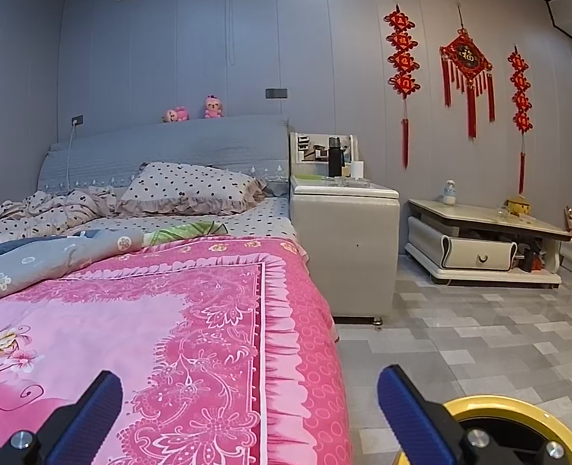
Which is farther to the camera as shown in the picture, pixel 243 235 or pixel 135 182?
pixel 135 182

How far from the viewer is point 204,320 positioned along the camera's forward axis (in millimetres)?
416

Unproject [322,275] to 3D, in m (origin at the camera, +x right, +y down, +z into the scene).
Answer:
(0.155, 0.178, 1.335)

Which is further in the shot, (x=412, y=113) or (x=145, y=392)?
(x=412, y=113)

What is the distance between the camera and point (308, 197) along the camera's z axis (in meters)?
1.283

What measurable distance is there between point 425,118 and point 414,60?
0.501m

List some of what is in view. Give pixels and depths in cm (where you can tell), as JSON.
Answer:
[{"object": "yellow-rimmed trash bin", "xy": [561, 428]}, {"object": "white nightstand", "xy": [346, 235], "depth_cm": 130.0}]

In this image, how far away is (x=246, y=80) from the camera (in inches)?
88.28

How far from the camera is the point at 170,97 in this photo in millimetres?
2260

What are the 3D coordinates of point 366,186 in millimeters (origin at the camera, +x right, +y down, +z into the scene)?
(363, -209, 1400)

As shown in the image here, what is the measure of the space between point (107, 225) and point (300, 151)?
51.99 inches

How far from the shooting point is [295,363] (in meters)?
0.335

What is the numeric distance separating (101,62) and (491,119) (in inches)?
132.39

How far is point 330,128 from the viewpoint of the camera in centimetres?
232.5

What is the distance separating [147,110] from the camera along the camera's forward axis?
2.276 meters

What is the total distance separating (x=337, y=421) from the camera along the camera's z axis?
0.261 meters

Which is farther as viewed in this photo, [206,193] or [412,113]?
[412,113]

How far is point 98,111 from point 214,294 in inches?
101.16
